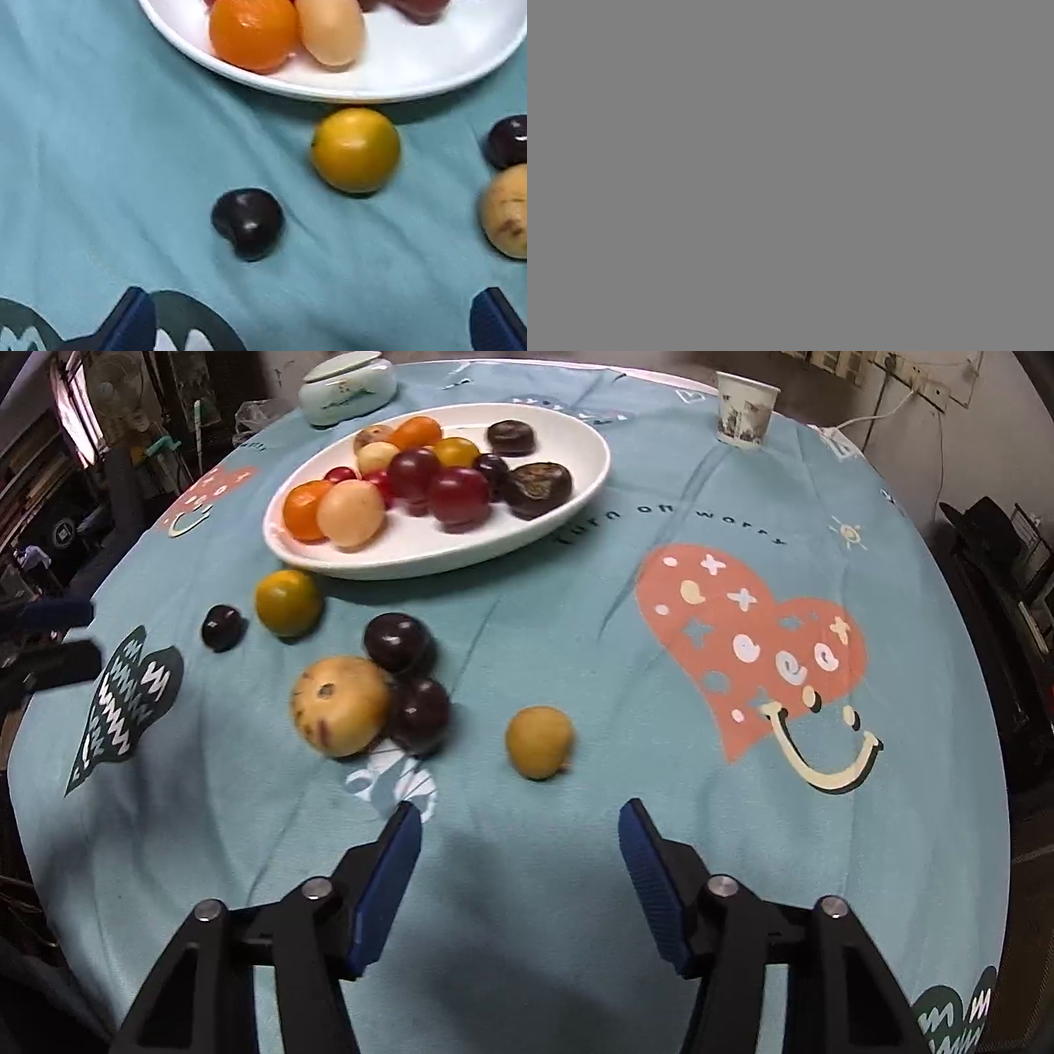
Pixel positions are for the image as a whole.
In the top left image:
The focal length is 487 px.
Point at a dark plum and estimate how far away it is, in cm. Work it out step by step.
Location: (246, 224)
Edges: (227, 191), (273, 249)
Size in pixels = √((273 − 227)² + (249 − 191)²) = 74 px
True size ≈ 3.1 cm
Depth = focal length × true size / size in pixels = 487 × 3.1 / 74 = 20.4 cm
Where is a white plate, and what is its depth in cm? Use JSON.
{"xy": [438, 64], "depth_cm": 26.7}
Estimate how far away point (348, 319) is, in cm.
19.8
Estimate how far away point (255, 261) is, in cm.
20.7
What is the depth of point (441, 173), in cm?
23.8
